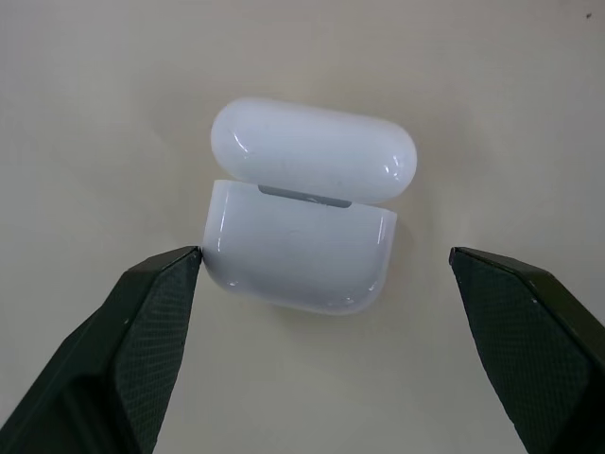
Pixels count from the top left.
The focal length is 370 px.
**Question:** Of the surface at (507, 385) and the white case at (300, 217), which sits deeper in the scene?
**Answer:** The white case at (300, 217).

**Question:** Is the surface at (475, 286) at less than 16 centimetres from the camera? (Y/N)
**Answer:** Y.

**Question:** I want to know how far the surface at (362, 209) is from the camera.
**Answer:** ~9.4 centimetres.

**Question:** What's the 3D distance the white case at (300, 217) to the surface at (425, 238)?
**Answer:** ~4.0 centimetres.

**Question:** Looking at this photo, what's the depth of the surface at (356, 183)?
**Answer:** ~8.4 centimetres.

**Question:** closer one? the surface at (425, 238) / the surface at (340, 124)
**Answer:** The surface at (340, 124).

